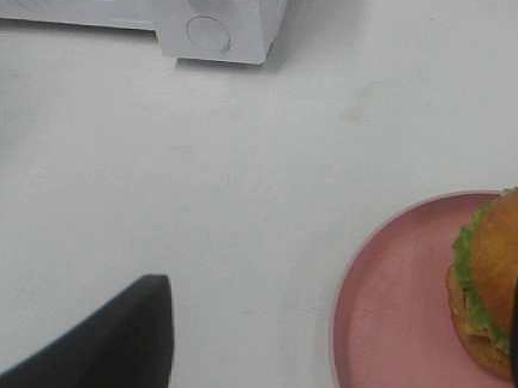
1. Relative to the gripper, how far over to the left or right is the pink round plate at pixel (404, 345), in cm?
3.9 centimeters to the right
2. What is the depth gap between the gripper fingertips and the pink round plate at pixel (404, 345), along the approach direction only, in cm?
19.1 centimeters
